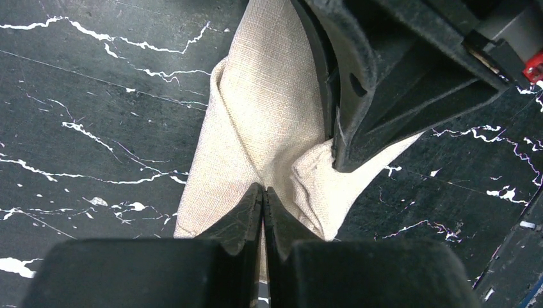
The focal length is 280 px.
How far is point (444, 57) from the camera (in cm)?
9.9
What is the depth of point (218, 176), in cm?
15.0
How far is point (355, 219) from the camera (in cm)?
19.5
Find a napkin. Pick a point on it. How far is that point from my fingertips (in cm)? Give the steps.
Where the fingertips would meet: at (262, 189), depth: about 14.9 cm
Napkin: at (269, 115), depth: about 14.6 cm
Ahead = object depth - fingertip depth = 14.6 - 14.9 = -0.3 cm
Right of the fingertips: about 0.4 cm
Down from the fingertips: about -3.9 cm
Straight-line distance = sqrt(ahead^2 + right^2 + down^2) = sqrt((-0.3)^2 + 0.4^2 + (-3.9)^2) = 3.9 cm
